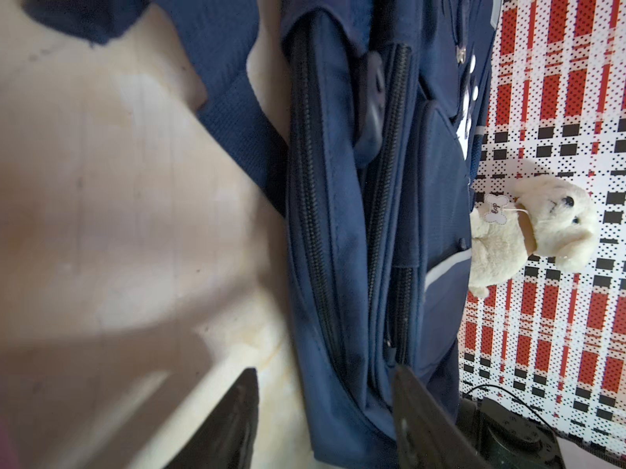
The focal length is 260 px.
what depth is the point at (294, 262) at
11 centimetres

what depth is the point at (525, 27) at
45 centimetres

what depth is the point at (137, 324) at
8 centimetres

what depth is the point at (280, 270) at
13 centimetres

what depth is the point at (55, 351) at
7 centimetres

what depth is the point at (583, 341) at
49 centimetres

